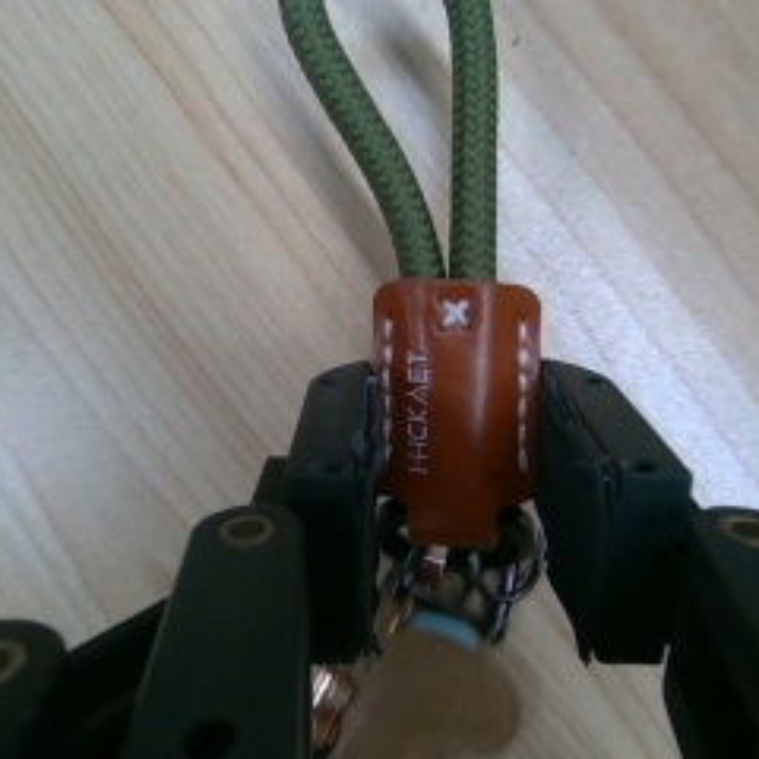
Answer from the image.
> Give me the width of the orange-brown tag, please. Answer in inches. Digits only.
0.8
> What is the longest dimension of the orange-brown tag, in inches? Digits only.
1.4
